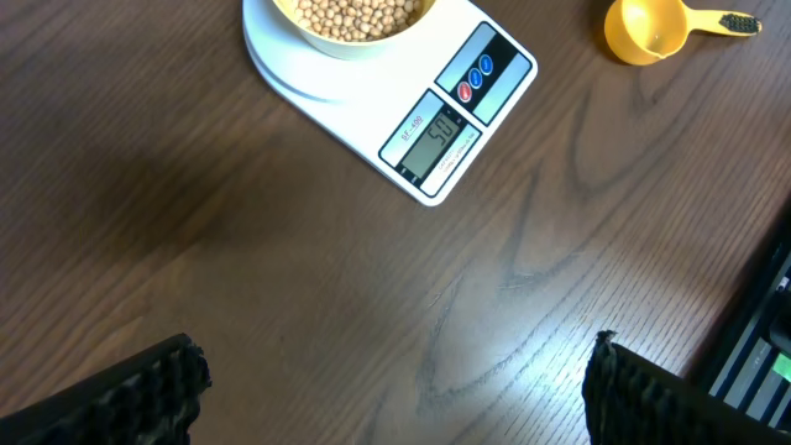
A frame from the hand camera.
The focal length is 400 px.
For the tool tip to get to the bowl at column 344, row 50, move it 36 millimeters to the left, 58 millimeters up and 214 millimeters forward.
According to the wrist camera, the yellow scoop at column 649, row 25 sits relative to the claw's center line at 74 millimeters up.
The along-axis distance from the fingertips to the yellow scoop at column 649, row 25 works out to 307 millimeters.
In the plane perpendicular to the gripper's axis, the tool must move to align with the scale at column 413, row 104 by 11 millimeters to the right and 18 millimeters up.
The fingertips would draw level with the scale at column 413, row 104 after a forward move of 245 millimeters.
